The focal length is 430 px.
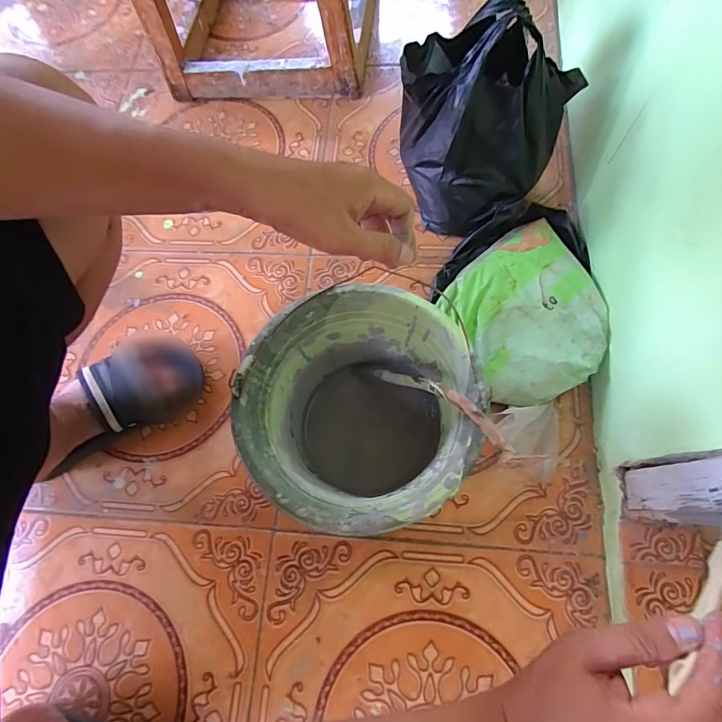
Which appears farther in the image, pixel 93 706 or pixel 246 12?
pixel 246 12

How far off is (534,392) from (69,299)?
486 mm

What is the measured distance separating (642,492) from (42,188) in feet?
1.879

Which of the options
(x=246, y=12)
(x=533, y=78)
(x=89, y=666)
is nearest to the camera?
(x=533, y=78)

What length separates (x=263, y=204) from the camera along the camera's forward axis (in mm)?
283

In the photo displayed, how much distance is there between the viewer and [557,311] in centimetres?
53.3

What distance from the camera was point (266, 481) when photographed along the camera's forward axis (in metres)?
0.404

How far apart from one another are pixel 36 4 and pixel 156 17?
52.5 centimetres

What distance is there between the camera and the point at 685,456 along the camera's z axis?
37.9 cm

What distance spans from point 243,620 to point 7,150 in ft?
1.666

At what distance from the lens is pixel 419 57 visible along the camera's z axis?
0.497 meters

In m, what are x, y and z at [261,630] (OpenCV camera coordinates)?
(-0.116, 0.317, 0.512)

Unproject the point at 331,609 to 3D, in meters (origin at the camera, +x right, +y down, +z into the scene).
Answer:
(-0.034, 0.294, 0.513)

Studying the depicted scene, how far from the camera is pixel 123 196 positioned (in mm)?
279

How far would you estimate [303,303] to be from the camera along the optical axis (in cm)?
45.8

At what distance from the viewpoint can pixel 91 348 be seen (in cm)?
65.5

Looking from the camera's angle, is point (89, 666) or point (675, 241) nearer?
point (675, 241)

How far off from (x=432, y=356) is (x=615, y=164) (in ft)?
1.160

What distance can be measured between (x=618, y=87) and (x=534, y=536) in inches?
22.50

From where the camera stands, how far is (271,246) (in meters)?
0.684

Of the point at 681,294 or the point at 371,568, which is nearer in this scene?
the point at 681,294

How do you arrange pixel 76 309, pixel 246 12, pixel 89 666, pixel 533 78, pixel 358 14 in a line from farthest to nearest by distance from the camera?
pixel 246 12 > pixel 358 14 > pixel 89 666 > pixel 533 78 > pixel 76 309

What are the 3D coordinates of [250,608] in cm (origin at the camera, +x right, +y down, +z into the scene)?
(-13.2, 29.6, 52.2)
